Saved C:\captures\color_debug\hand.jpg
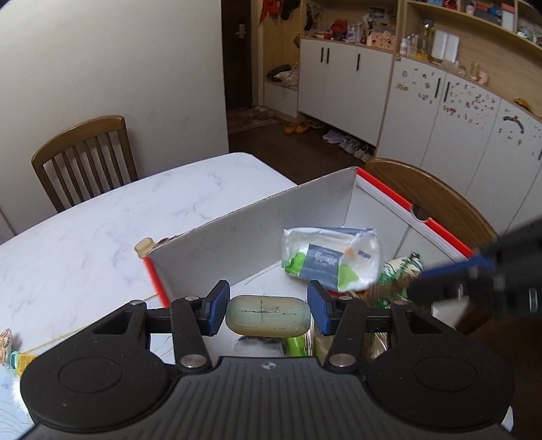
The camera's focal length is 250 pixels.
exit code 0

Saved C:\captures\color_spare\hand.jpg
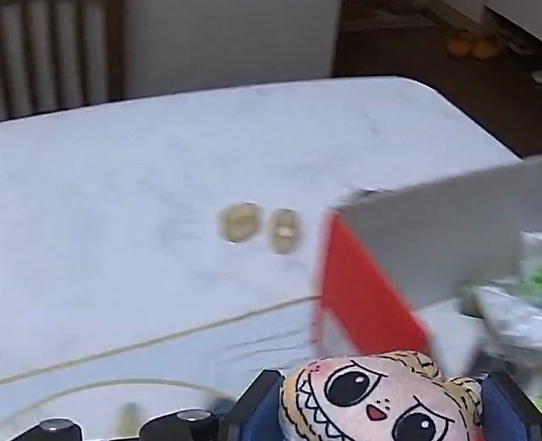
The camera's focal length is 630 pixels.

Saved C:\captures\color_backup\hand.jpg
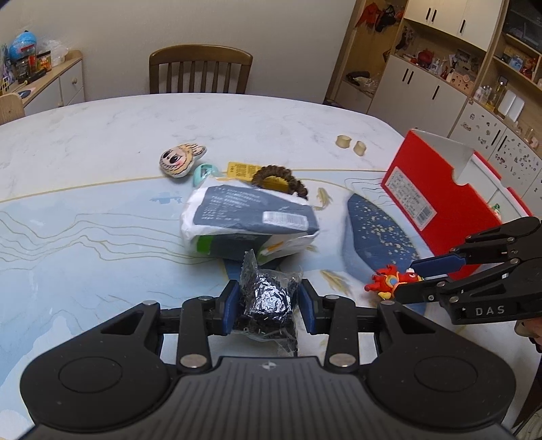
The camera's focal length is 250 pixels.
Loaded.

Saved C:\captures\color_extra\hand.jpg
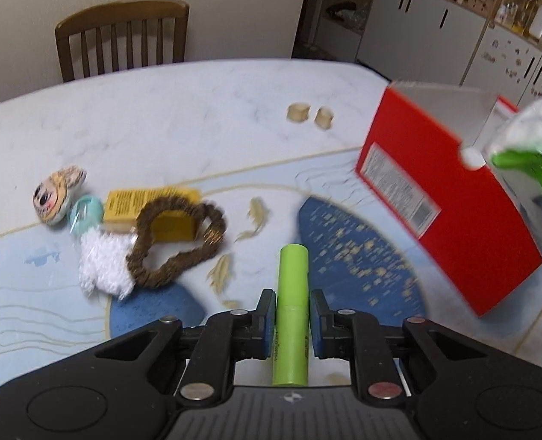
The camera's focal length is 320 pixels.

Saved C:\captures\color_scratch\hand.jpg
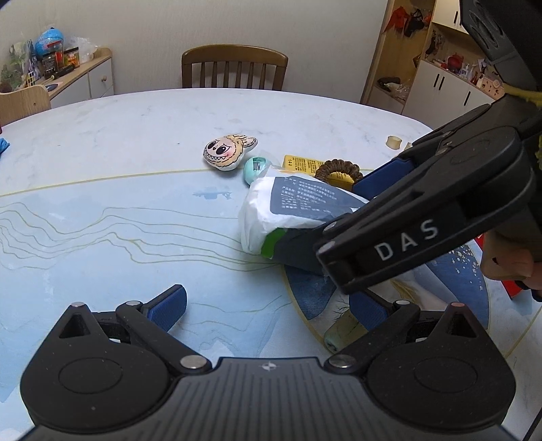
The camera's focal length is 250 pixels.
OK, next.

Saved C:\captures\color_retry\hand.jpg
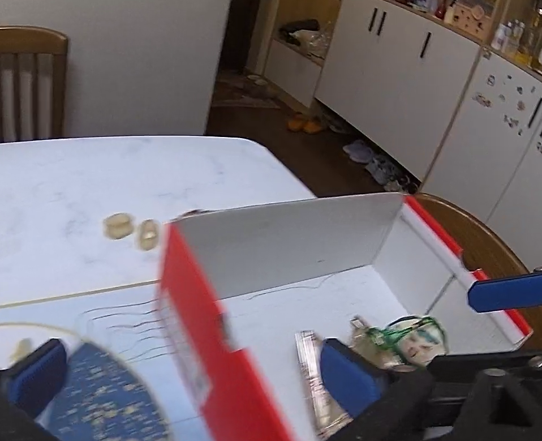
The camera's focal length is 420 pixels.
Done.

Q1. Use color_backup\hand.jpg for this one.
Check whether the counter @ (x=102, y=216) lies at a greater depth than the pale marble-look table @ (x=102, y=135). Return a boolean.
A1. False

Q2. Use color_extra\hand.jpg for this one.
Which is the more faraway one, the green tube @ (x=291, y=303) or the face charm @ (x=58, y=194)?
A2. face charm

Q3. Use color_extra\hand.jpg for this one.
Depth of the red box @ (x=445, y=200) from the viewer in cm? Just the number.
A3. 24.7

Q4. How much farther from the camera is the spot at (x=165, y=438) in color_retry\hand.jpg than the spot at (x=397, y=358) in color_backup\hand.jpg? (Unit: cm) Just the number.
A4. 22.9

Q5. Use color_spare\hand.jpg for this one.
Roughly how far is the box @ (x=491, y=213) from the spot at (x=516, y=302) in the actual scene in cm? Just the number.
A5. 6.0

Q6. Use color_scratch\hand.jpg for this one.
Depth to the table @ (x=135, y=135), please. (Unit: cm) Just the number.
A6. 30.5

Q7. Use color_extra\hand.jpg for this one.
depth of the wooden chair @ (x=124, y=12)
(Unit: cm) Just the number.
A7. 79.4

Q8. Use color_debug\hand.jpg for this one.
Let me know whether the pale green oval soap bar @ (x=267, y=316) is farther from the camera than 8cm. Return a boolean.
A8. True

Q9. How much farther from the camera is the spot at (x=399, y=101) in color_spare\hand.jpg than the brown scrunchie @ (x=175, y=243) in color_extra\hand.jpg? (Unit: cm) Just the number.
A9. 39.8

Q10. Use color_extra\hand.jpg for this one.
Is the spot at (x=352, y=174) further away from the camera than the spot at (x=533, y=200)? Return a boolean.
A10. True

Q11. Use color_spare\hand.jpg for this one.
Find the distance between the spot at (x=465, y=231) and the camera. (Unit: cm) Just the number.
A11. 38.5

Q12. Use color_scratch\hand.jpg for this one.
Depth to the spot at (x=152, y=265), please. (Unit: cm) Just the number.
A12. 17.6

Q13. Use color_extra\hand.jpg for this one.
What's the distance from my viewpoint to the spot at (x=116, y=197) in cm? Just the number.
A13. 23.1

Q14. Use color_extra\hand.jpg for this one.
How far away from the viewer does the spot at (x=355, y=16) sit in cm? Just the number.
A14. 231.5

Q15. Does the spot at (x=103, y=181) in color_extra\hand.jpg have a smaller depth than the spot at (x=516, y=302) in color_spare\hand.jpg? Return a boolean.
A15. True

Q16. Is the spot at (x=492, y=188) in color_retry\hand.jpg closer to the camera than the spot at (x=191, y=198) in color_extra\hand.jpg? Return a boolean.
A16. False

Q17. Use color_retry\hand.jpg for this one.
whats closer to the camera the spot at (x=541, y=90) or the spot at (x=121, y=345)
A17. spot at (x=121, y=345)

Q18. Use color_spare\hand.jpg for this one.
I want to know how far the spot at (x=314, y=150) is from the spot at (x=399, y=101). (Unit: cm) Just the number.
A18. 13.9

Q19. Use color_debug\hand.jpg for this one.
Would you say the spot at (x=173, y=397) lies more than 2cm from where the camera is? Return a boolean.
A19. True

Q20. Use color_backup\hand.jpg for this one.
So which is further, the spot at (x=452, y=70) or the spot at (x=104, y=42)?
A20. spot at (x=452, y=70)

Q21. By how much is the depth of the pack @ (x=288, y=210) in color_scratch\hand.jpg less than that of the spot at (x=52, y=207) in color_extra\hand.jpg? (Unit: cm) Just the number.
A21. 8.5

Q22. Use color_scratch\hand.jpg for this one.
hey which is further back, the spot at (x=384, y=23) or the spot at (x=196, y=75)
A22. spot at (x=384, y=23)

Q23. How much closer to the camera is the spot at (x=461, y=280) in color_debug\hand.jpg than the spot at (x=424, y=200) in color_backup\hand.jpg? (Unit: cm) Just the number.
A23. 20.2

